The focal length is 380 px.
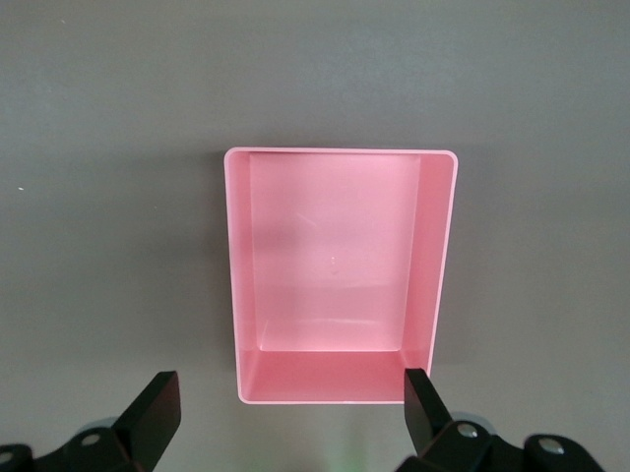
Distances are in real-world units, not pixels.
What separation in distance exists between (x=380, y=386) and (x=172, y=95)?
0.46 meters

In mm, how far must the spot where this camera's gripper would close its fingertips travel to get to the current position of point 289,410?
497

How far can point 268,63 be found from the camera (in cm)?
44.7

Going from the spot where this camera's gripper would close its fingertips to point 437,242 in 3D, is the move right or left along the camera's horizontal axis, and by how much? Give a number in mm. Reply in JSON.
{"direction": "right", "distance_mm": 148}

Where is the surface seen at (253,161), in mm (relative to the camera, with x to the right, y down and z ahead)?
(-81, -96, 483)

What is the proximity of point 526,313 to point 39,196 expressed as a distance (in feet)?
2.28

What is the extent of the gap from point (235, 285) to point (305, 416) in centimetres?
30.5

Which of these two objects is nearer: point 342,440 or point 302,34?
point 302,34

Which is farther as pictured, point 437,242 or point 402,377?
point 402,377

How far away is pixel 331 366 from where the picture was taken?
1.793 feet

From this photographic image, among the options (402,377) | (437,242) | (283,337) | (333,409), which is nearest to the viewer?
(437,242)

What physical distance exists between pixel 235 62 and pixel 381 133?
0.19 metres

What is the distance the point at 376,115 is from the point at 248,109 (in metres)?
0.16

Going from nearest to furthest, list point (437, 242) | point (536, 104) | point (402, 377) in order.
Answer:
point (437, 242), point (536, 104), point (402, 377)

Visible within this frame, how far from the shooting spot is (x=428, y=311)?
0.47 metres

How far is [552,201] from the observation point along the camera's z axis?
50.5 cm

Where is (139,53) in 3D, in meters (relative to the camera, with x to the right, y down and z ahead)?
(-0.208, -0.215, 0.441)

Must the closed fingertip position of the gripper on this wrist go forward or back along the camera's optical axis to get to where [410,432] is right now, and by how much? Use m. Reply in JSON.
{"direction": "back", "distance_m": 0.028}

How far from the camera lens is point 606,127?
47.5 cm

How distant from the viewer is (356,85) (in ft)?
1.50

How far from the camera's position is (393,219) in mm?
511

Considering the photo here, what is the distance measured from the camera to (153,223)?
1.663 feet

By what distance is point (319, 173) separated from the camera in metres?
0.49

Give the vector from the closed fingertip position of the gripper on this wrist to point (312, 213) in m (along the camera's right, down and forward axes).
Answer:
(0.004, -0.091, 0.343)

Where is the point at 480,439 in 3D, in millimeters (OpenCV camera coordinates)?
(43, 53, 100)

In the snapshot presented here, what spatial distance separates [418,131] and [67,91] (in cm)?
42.9

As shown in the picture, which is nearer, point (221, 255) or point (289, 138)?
point (289, 138)
